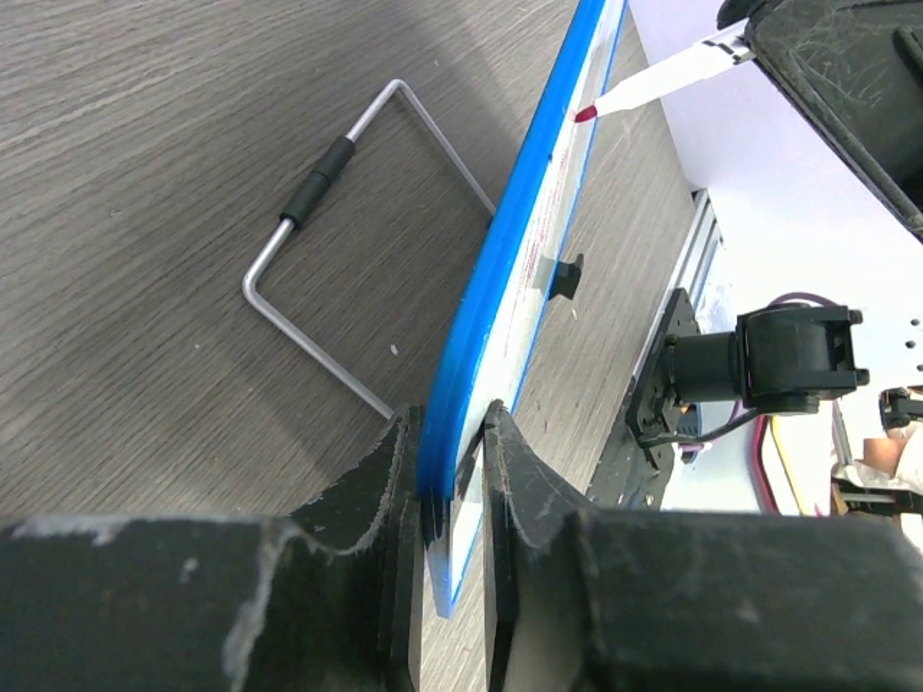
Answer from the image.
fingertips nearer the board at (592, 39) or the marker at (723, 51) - The board
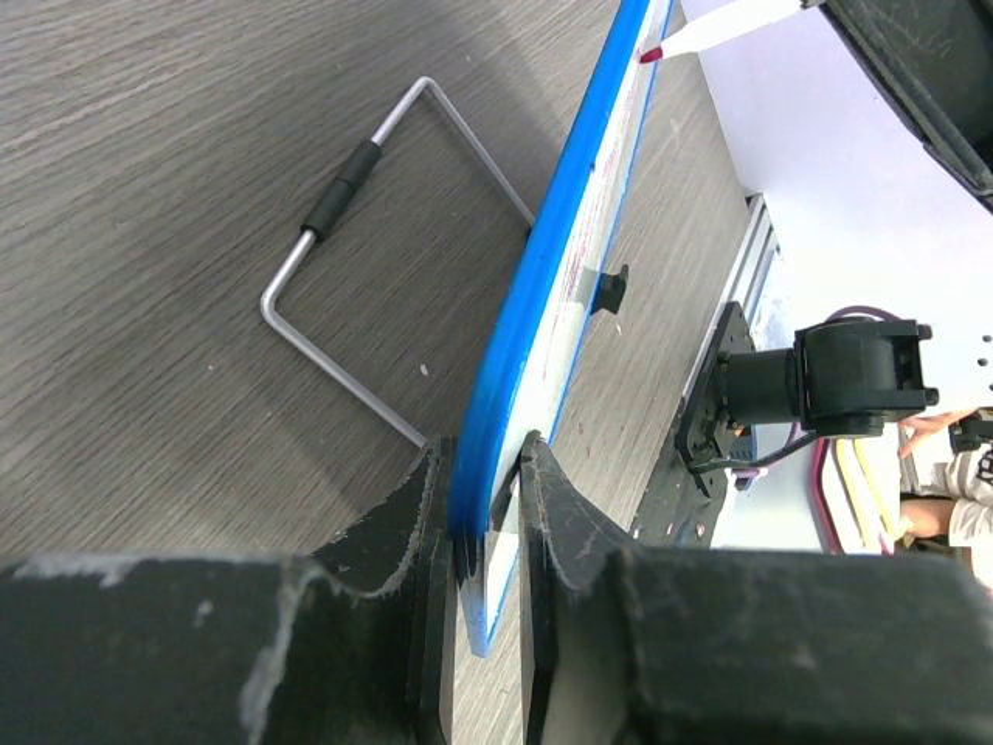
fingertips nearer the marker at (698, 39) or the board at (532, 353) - The board
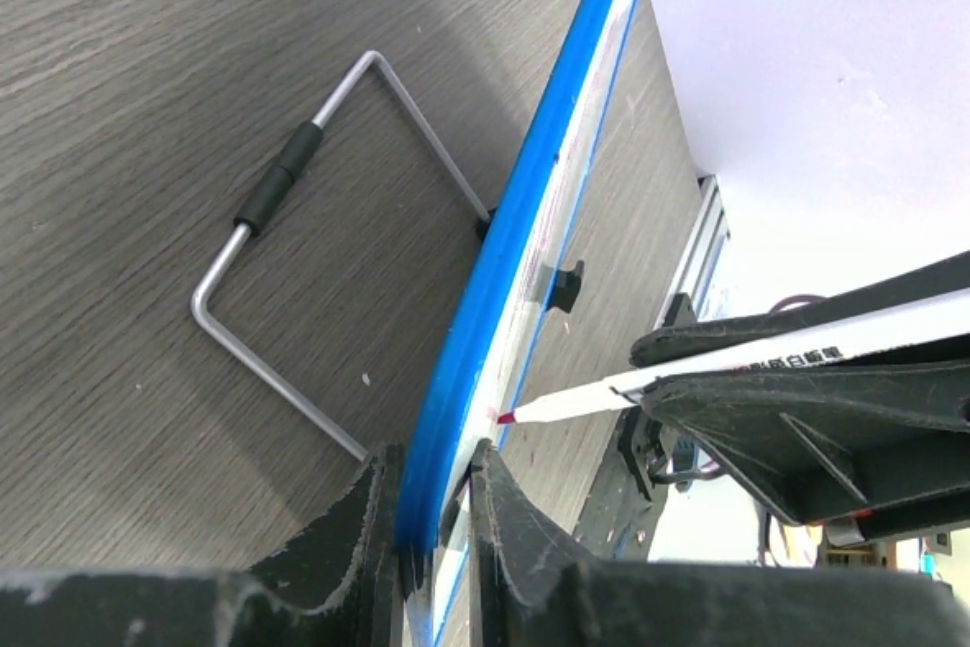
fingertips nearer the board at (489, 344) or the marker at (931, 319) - The board
